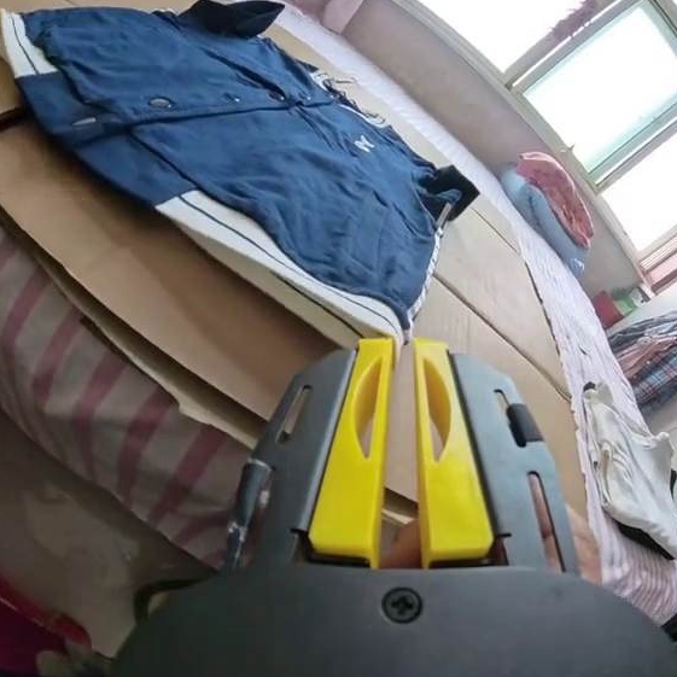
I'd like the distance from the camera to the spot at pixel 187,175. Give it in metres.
Approx. 0.252 m

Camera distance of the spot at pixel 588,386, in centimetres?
Approx. 66.7 cm

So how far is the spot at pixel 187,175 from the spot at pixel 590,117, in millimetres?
Approx. 3125 mm

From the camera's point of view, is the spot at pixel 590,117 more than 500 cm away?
Nope

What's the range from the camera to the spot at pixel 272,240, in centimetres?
Approx. 26.9 cm

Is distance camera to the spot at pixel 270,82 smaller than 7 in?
Nope

